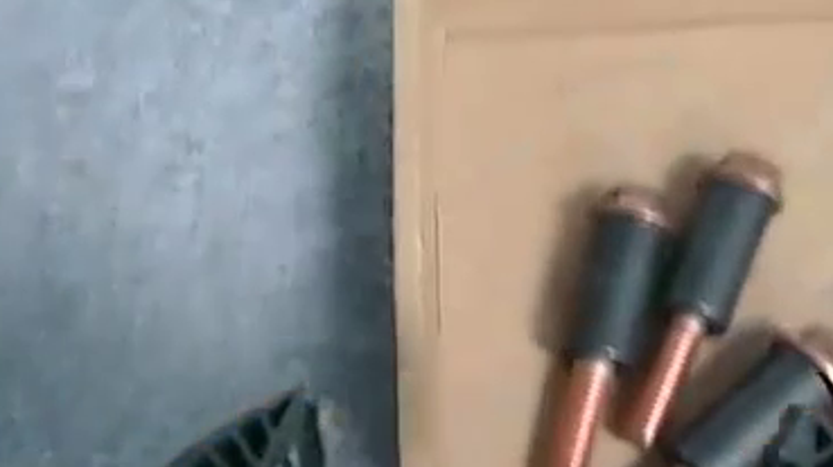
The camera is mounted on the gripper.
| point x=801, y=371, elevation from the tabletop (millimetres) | 18 |
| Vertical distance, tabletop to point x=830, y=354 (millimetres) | 19 |
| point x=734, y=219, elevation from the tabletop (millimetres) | 17 |
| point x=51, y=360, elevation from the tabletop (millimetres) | 0 |
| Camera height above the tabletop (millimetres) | 232 |
